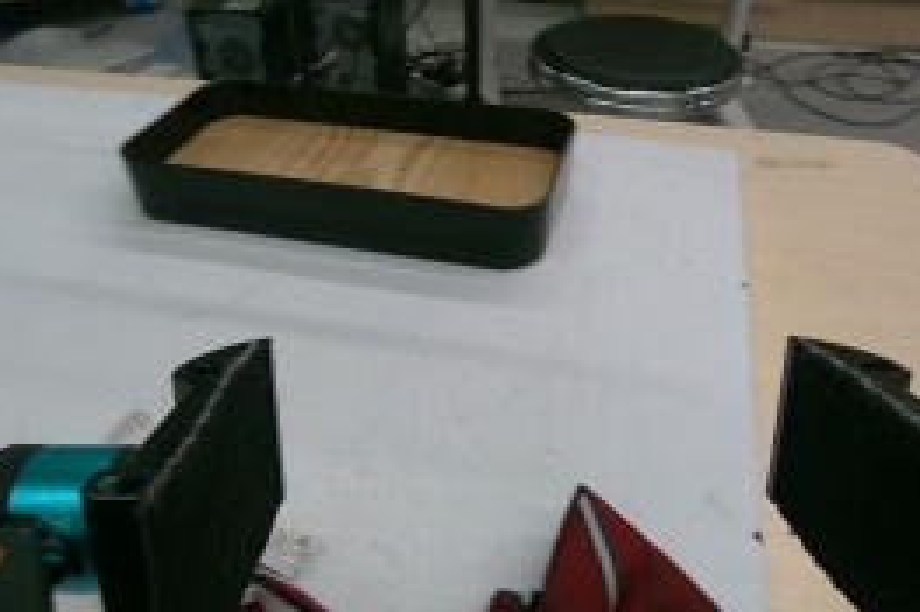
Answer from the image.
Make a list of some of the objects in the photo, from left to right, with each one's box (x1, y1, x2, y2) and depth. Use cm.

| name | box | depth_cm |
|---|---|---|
| black rectangular tray | [122, 80, 574, 269] | 31.8 |
| black round stool | [528, 14, 742, 119] | 107.7 |

